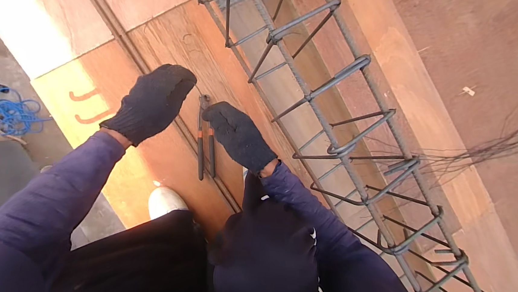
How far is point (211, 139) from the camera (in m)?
0.626
